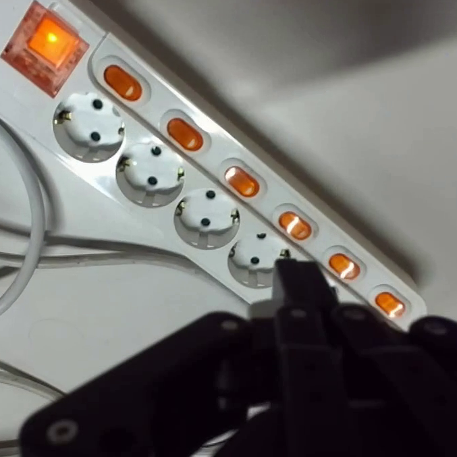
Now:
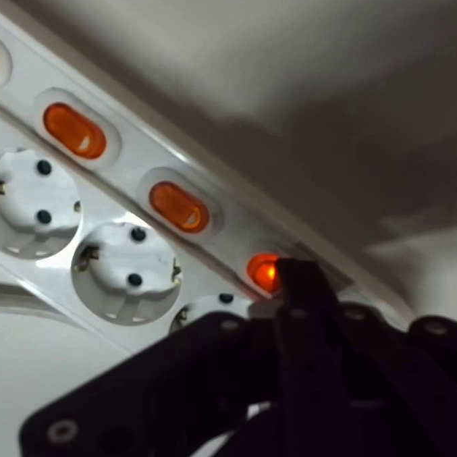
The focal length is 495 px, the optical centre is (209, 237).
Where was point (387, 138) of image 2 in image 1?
[403, 178]
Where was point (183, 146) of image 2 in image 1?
[288, 182]
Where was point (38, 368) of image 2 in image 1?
[159, 299]
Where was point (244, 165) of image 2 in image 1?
[313, 186]
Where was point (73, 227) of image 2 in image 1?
[214, 222]
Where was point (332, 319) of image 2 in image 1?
on the gripper
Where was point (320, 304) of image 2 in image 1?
on the gripper
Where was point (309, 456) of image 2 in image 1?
on the gripper
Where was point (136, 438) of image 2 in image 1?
on the gripper
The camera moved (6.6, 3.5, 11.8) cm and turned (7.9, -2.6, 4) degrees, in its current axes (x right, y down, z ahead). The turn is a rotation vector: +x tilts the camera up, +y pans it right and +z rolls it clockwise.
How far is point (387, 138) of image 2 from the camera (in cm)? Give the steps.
Same point in image 1: (403, 178)
Lens distortion: small
With the camera's turn undone = (403, 178) rotated by (-7.9, 2.6, -4) degrees = (425, 232)
Disparity in y = 232 - 138 = 94 px
Pixels from centre = 232 - 237 = -5 px
Depth = (focal length * move down - pixels from centre * move ahead) / disparity = (495 * 3.5 - (-5) * 11.8) / 94 = (1732.5 - (-59)) / 94 = 1791.5 / 94 = 19.1 cm
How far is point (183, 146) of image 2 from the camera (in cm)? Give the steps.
Same point in image 1: (288, 182)
Lens distortion: small
With the camera's turn undone = (288, 182) rotated by (-7.9, 2.6, -4) degrees = (309, 244)
Disparity in x = 309 - 183 = 126 px
Pixels from centre = 309 - 209 = 100 px
Depth = (focal length * move right - pixels from centre * move ahead) / disparity = (495 * 6.6 - 100 * 11.8) / 126 = (3267 - 1180) / 126 = 2087 / 126 = 16.6 cm
